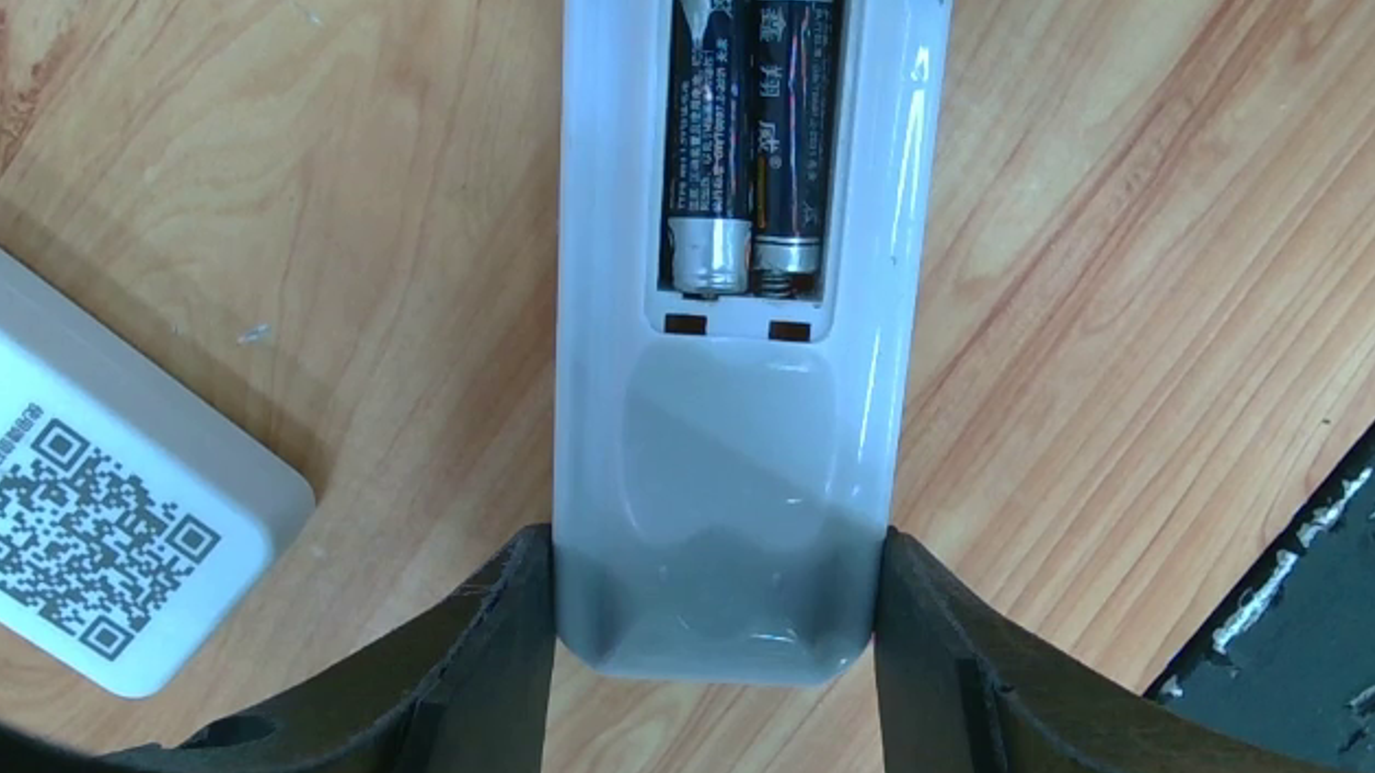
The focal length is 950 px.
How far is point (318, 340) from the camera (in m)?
0.140
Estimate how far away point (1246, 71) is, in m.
0.141
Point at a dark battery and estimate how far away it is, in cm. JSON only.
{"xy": [712, 14], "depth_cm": 11.3}
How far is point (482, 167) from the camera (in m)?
0.135
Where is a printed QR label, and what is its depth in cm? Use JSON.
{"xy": [79, 544], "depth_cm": 12.4}
